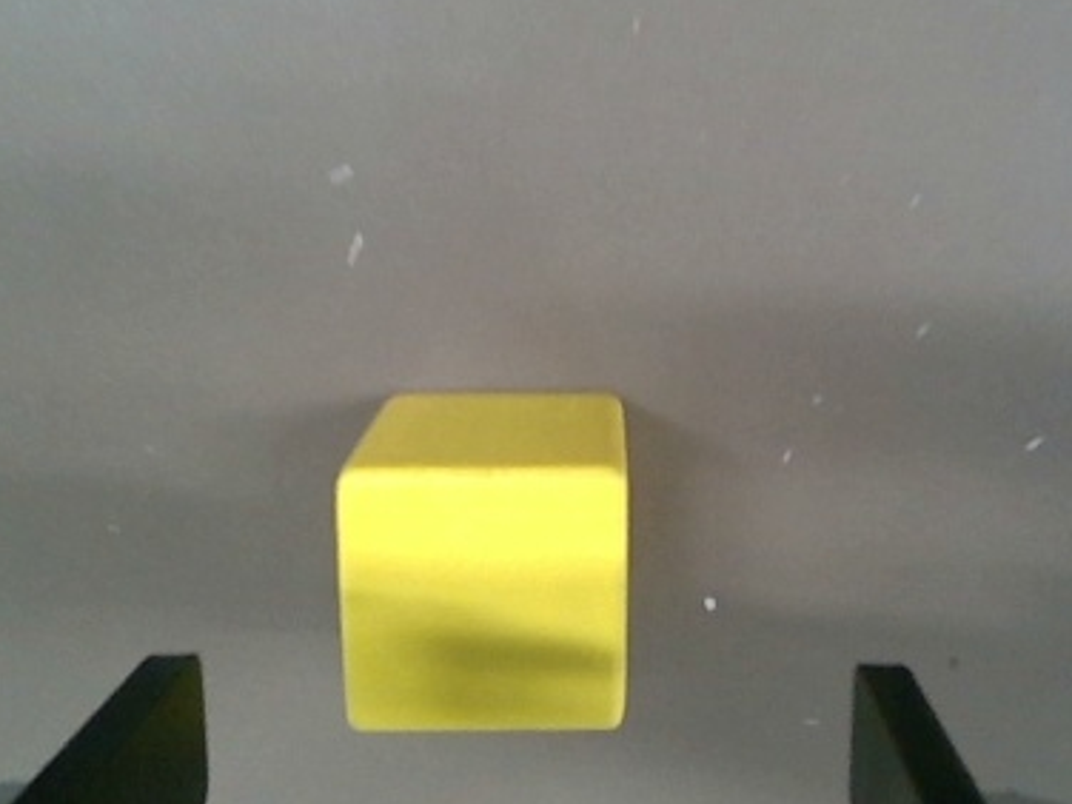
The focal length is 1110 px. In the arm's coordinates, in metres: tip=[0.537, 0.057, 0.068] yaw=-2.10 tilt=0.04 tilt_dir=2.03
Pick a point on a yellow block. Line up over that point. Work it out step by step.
Yellow block: at (480, 500)
Going straight down, the gripper lands at: (547, 632)
Gap right in the picture ≈ -0.011 m
Gap up in the picture ≈ 0.023 m
Picture right, in the arm's axes = (cos(yaw), sin(yaw)) = (cos(-2.10), sin(-2.10)) = (-0.505, -0.863)
Picture up, in the arm's axes = (-sin(yaw), cos(yaw)) = (0.863, -0.505)
Move = gap right × picture right + gap up × picture up = -0.011 × (-0.505, -0.863) + 0.023 × (0.863, -0.505) = (0.025, -0.002) m
New position = tip + move = (0.537, 0.057) + (0.025, -0.002) = (0.562, 0.055) m
Length of the move = √(0.025² + (-0.002)²) = 0.025 m
Lined up to begin with (within 0.02 m)? 0.025 ≥ 0.02, so no
